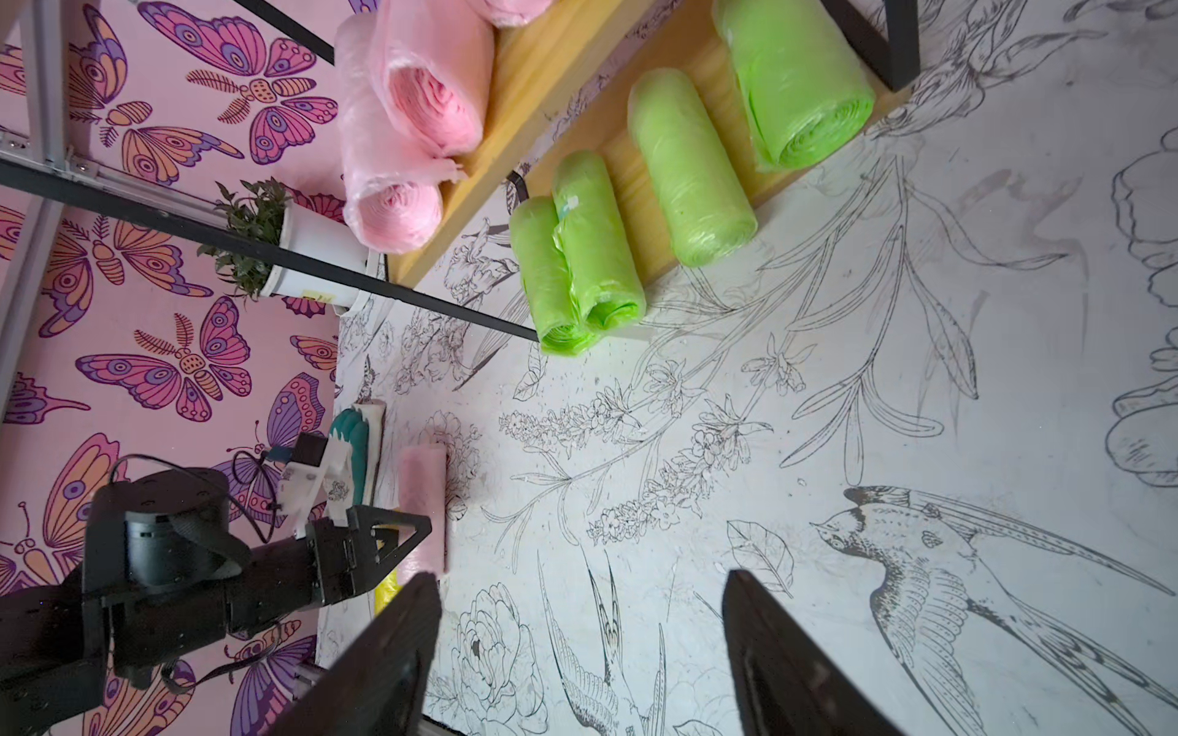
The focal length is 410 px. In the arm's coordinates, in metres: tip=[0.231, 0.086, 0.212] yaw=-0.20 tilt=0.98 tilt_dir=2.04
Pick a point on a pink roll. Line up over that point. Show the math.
Pink roll: at (431, 54)
Going straight down, the gripper lands at: (816, 523)
Gap right in the image ≈ -0.068 m
Gap up in the image ≈ 0.181 m
Image right, in the arm's axes = (cos(yaw), sin(yaw)) = (cos(-0.20), sin(-0.20)) = (0.980, -0.199)
Image up, in the arm's axes = (-sin(yaw), cos(yaw)) = (0.199, 0.980)
Move = gap right × image right + gap up × image up = -0.068 × (0.980, -0.199) + 0.181 × (0.199, 0.980) = (-0.031, 0.191) m
Goal = tip + move = (0.231, 0.086) + (-0.031, 0.191) = (0.200, 0.277) m
Length of the move = √((-0.031)² + 0.191²) = 0.193 m
Lined up before moving (within 0.02 m)? 0.193 ≥ 0.02, so no
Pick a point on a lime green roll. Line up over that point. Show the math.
Lime green roll: at (807, 95)
Going straight down, the gripper lands at: (816, 523)
Gap right in the image ≈ 0.034 m, after correcting for the viewing angle (in raw pixels, the point is left of the landing spot)
Gap up in the image ≈ 0.218 m
Image right, in the arm's axes = (cos(yaw), sin(yaw)) = (cos(-0.20), sin(-0.20)) = (0.980, -0.199)
Image up, in the arm's axes = (-sin(yaw), cos(yaw)) = (0.199, 0.980)
Move = gap right × image right + gap up × image up = 0.034 × (0.980, -0.199) + 0.218 × (0.199, 0.980) = (0.077, 0.207) m
Goal = tip + move = (0.231, 0.086) + (0.077, 0.207) = (0.308, 0.293) m
Length of the move = √(0.077² + 0.207²) = 0.221 m
Lined up before moving (within 0.02 m)? 0.221 ≥ 0.02, so no
